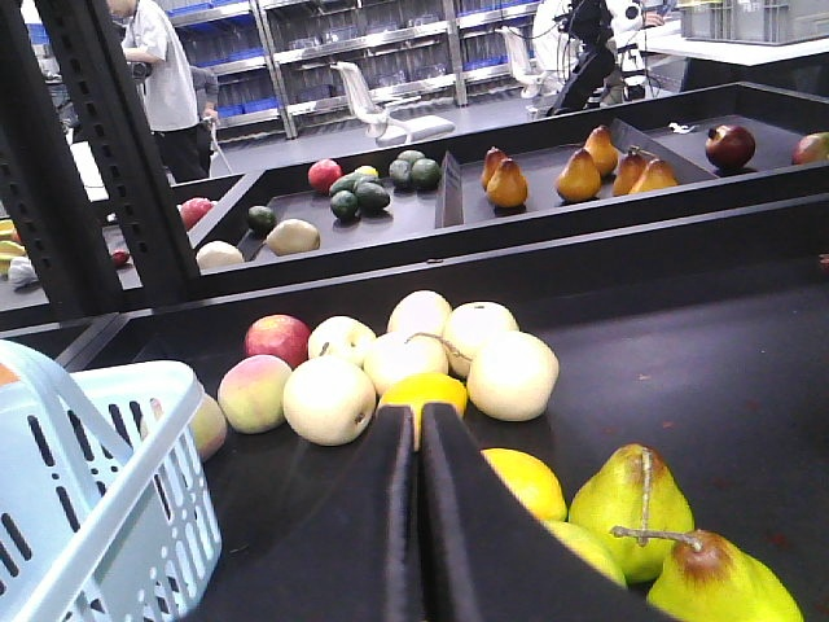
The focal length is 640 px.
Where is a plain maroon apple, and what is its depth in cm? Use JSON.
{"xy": [324, 171], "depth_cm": 149.3}
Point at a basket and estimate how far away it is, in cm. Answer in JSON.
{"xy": [110, 537], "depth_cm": 33.1}
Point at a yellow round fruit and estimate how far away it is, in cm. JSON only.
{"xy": [531, 480], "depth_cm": 43.8}
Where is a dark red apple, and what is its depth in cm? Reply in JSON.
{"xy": [729, 145], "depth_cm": 109.3}
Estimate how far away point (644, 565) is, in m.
0.388
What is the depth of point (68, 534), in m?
0.526
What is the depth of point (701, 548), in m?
0.324
